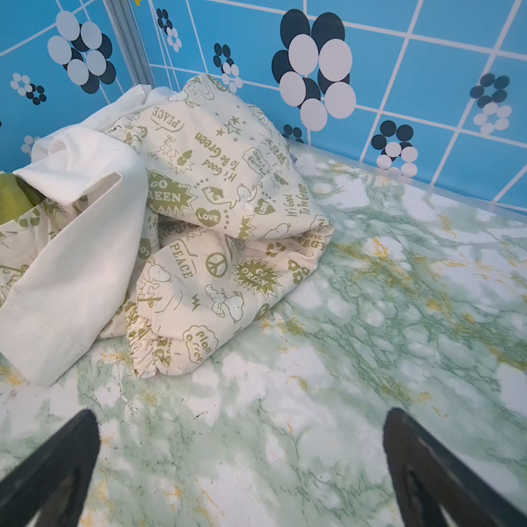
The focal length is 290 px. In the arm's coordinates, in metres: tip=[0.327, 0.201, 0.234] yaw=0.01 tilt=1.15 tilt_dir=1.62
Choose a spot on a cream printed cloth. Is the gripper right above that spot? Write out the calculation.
Cream printed cloth: pixel (226, 238)
Going straight down, the gripper lands at: (259, 480)
Gap right in the picture ~ -0.028 m
Gap up in the picture ~ 0.240 m
Picture right, in the arm's axes = (cos(yaw), sin(yaw)) = (cos(0.01), sin(0.01)) = (1.000, 0.010)
Picture up, in the arm's axes = (-sin(yaw), cos(yaw)) = (-0.010, 1.000)
Move = gap right * picture right + gap up * picture up = -0.028 * (1.000, 0.010) + 0.240 * (-0.010, 1.000) = (-0.030, 0.240) m
Goal = tip + move = (0.327, 0.201) + (-0.030, 0.240) = (0.297, 0.441) m
Length of the move = sqrt((-0.030)**2 + 0.240**2) = 0.242 m
Lined up (within 0.02 m)? 0.242 >= 0.02, so no
